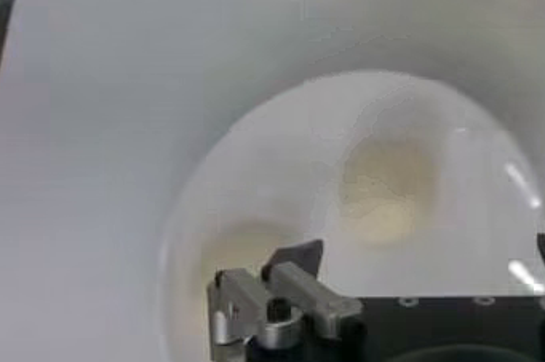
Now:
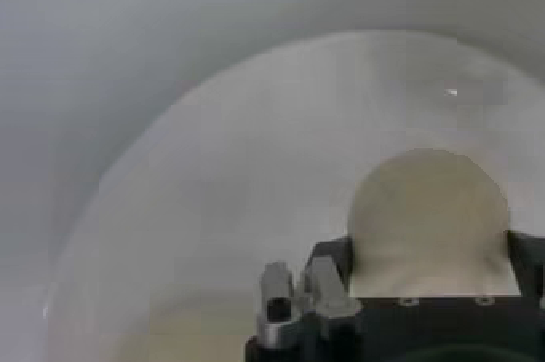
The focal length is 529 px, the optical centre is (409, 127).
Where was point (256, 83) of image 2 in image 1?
[312, 99]
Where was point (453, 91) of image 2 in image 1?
[437, 121]
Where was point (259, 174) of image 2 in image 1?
[302, 159]
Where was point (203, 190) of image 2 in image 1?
[265, 165]
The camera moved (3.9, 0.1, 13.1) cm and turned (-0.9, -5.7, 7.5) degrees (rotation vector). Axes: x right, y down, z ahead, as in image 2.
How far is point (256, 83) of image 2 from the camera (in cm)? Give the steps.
Same point in image 1: (312, 99)
Lens distortion: small
With the camera's turn undone = (312, 99) rotated by (0.9, 5.7, -7.5) degrees = (362, 100)
Parallax in x = 362 - 256 = 106 px
Pixels from centre = 362 - 409 = -47 px
Depth = (focal length · move right - pixels from centre · move ahead) / parallax = (529 · 3.9 - (-47) · 13.1) / 106 = (2063.1 - (-615.7)) / 106 = 2678.8 / 106 = 25.3 cm
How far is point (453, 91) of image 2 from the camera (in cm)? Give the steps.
Same point in image 1: (437, 121)
Lens distortion: small
With the camera's turn undone = (437, 121) rotated by (0.9, 5.7, -7.5) degrees = (489, 105)
Parallax in x = 489 - 453 = 36 px
Pixels from centre = 489 - 409 = 80 px
Depth = (focal length · move right - pixels from centre · move ahead) / parallax = (529 · 3.9 - 80 · 13.1) / 36 = (2063.1 - 1048) / 36 = 1015.1 / 36 = 28.2 cm
